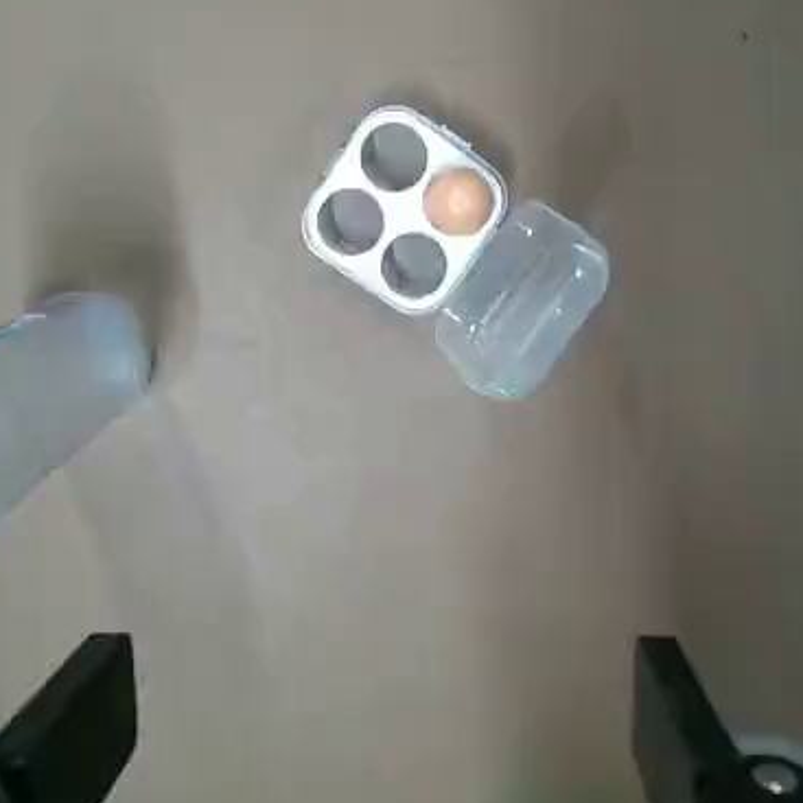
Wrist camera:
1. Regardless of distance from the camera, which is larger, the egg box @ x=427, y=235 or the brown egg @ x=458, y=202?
egg box
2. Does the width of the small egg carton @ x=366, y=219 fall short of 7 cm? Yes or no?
No
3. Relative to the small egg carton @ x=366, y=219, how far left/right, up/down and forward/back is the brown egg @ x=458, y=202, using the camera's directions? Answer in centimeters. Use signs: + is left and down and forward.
-5.6, -0.3, -4.2
